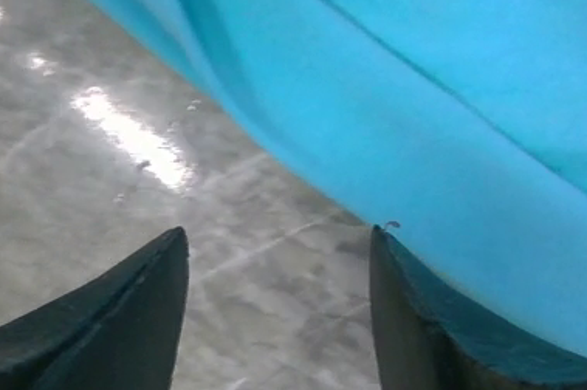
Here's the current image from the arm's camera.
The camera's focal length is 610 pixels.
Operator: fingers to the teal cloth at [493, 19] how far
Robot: 109mm
